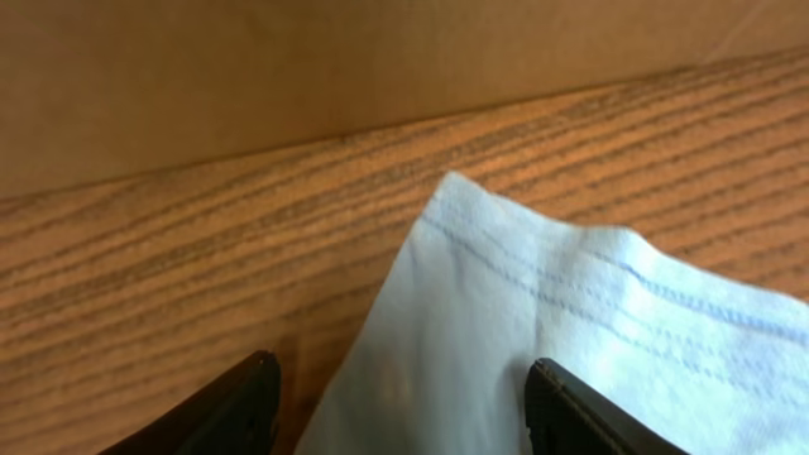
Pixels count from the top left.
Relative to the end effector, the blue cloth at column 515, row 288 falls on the right.
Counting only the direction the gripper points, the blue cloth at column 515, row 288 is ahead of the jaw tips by 2.7 centimeters.
